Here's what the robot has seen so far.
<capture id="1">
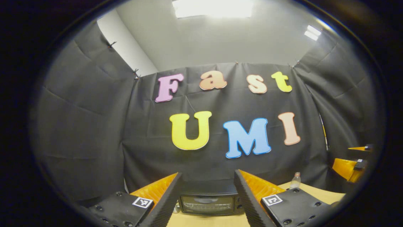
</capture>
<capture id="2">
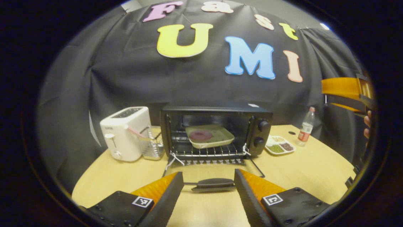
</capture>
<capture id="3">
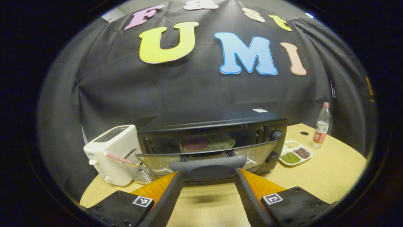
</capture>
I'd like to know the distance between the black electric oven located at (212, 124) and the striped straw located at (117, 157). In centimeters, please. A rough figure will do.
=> About 28 centimetres.
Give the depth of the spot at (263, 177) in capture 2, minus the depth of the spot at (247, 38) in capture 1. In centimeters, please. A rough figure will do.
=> -157 centimetres.
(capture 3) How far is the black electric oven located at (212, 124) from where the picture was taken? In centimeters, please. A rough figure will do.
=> About 22 centimetres.
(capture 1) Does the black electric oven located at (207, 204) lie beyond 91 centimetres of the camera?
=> No.
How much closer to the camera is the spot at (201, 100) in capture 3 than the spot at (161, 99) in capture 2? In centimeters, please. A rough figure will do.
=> 8 centimetres.
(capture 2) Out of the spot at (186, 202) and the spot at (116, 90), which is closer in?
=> The spot at (186, 202).
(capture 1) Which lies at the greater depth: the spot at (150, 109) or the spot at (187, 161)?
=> The spot at (150, 109).
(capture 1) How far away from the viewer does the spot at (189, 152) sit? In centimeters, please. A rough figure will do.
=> About 81 centimetres.
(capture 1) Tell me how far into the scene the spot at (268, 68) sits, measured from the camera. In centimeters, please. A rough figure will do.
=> About 111 centimetres.
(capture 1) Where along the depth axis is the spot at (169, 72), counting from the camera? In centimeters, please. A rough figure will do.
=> About 132 centimetres.
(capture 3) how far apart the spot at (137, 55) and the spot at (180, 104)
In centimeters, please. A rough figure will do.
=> About 40 centimetres.
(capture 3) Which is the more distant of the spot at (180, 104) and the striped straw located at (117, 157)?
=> The spot at (180, 104).
